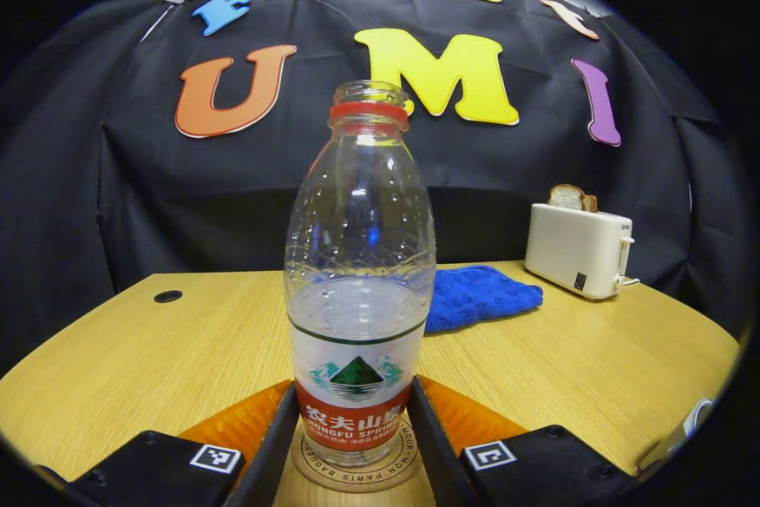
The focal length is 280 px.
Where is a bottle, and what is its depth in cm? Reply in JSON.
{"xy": [360, 241], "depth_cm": 8.7}
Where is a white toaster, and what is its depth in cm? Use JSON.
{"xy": [579, 241], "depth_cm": 33.0}
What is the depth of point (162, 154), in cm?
44.4
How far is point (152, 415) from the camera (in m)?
0.144
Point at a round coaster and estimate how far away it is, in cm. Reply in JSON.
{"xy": [379, 476], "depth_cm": 11.8}
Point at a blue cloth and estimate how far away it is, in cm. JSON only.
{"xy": [475, 296], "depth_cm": 32.3}
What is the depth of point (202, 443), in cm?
6.6
